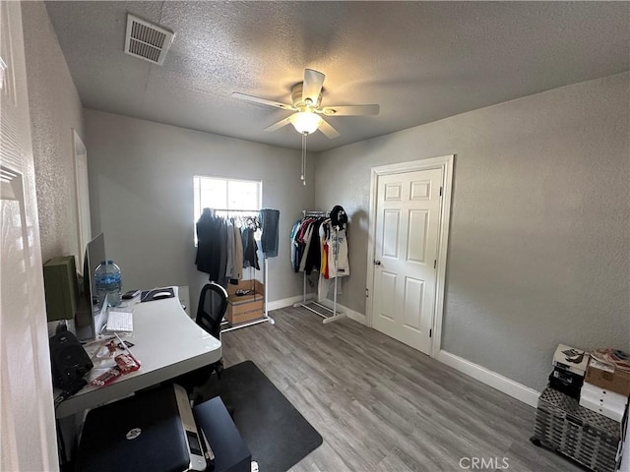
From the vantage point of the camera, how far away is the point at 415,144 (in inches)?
110

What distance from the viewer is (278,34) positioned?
141cm

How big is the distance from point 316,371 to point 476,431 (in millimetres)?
1300

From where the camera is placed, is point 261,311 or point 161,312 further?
point 261,311

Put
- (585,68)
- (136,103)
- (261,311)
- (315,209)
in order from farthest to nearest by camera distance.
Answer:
(315,209), (261,311), (136,103), (585,68)

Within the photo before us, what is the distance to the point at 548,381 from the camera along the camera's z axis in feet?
6.25

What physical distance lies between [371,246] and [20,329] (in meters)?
3.21

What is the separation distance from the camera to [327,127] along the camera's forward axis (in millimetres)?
2207

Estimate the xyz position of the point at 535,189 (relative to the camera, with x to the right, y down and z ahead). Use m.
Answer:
(1.73, -0.37, 2.04)

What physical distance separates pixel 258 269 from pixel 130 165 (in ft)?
6.05

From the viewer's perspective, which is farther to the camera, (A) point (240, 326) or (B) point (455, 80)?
(A) point (240, 326)

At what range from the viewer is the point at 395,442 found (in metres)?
1.74

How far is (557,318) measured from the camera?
76.7 inches

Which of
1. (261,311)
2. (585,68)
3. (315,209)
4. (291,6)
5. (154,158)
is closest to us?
(291,6)

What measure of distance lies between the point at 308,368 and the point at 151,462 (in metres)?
1.69

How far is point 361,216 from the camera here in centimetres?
350

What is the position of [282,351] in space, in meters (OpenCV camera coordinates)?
(-0.35, 1.25, 2.80)

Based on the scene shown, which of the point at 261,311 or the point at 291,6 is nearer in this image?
the point at 291,6

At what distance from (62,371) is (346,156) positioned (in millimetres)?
3414

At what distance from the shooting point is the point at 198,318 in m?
1.95

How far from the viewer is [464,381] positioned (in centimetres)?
238

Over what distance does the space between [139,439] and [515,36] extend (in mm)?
2594

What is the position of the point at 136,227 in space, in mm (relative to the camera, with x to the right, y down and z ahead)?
(-1925, -90, 2801)
